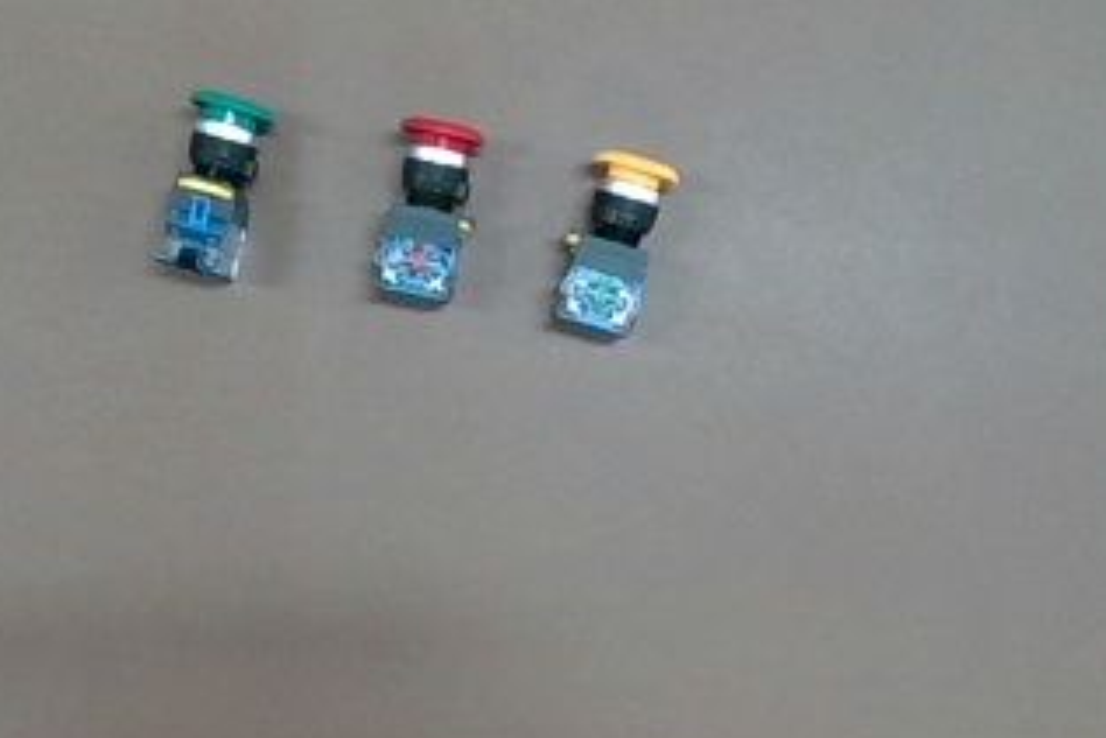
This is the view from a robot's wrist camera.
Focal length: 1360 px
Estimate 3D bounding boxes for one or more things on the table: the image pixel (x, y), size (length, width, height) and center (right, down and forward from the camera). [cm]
small toy figure: [204, 229], [7.8, 3.5, 3.7], [-14.9, -8.1, 61.8] cm
small toy figure: [421, 239], [7.9, 3.6, 2.7], [-5.6, -6.9, 62.6] cm
small toy figure: [600, 292], [8.0, 3.8, 2.9], [2.7, -5.4, 62.7] cm

